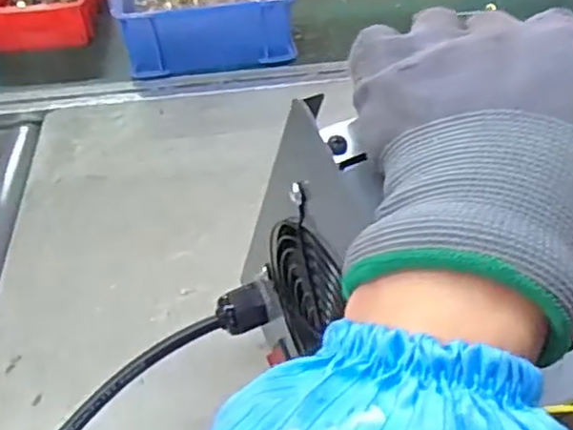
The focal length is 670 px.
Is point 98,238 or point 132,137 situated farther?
point 132,137

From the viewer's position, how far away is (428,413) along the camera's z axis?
0.153 metres

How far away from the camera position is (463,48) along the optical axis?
8.47 inches

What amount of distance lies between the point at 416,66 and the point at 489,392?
0.109m

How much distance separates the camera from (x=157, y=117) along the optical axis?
758mm

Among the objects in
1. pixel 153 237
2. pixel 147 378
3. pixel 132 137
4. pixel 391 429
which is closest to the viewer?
pixel 391 429

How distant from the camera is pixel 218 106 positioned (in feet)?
2.522

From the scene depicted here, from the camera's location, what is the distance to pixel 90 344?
0.521 meters

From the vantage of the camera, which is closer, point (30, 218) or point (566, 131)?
point (566, 131)

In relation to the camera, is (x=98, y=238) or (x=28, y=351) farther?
(x=98, y=238)

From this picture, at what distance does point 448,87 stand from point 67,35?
0.754 meters

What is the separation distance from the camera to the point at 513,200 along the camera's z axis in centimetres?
17.7

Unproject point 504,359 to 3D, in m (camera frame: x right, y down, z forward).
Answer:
(0.054, 0.036, 0.162)

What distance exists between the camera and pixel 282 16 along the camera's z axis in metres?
0.799

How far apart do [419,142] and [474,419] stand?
0.087 metres

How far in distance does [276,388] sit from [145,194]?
1.675ft

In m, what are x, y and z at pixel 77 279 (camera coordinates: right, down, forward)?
(-0.174, 0.054, 0.574)

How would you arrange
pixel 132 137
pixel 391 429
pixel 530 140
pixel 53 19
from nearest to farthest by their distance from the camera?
1. pixel 391 429
2. pixel 530 140
3. pixel 132 137
4. pixel 53 19

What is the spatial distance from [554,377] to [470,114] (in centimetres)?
9.9

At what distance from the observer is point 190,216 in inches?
25.08

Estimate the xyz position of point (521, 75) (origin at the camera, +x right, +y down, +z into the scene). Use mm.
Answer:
(73, -43, 200)

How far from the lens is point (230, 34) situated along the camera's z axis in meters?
0.797
